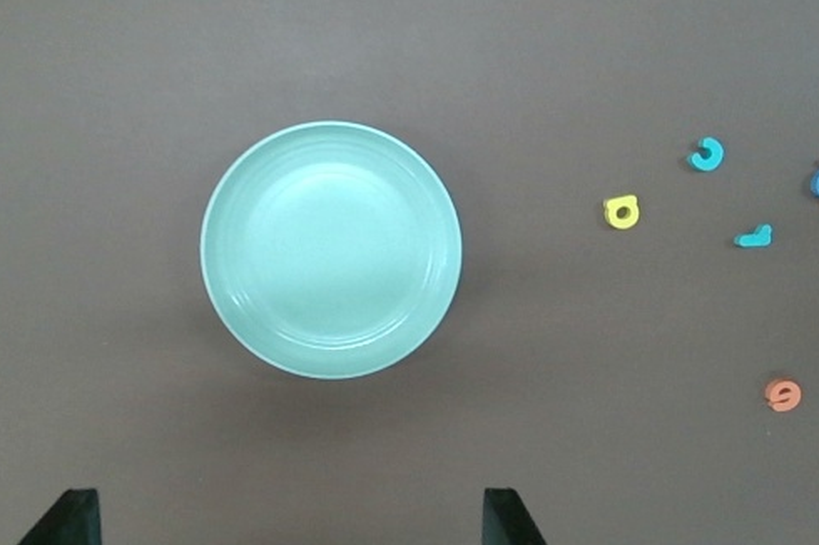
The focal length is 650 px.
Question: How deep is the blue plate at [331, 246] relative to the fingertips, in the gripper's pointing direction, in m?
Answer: around 0.350 metres

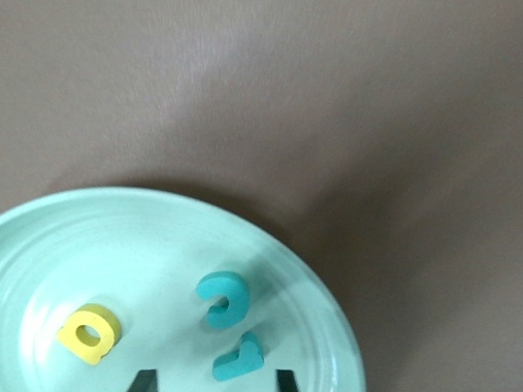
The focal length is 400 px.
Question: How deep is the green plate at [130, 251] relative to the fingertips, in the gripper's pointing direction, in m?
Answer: around 0.015 metres

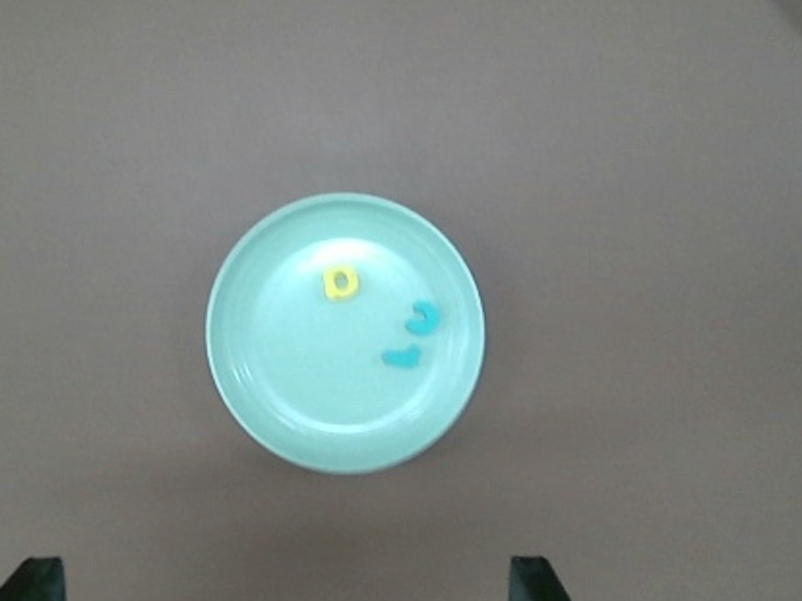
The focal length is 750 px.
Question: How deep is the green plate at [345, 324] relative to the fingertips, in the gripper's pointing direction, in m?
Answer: around 0.390 metres

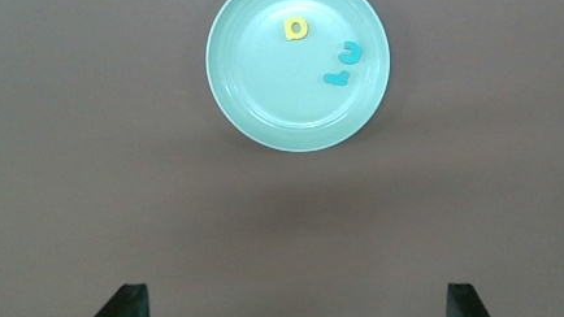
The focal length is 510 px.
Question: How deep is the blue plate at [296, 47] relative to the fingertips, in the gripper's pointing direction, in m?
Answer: around 0.403 metres

